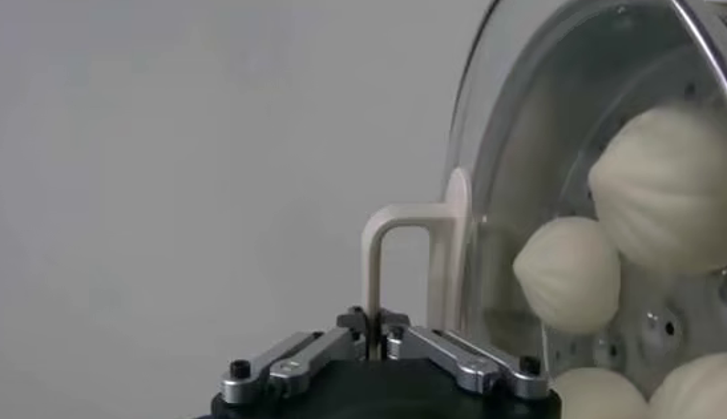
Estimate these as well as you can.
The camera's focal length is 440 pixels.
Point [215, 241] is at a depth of 0.560 metres.
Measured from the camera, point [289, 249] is 0.566 metres away.
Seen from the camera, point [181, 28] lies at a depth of 0.508 metres.
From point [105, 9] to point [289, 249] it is 0.357 metres.
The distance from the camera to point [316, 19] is 0.513 metres.
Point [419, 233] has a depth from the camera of 0.565 metres.
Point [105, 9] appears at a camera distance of 0.499 metres.
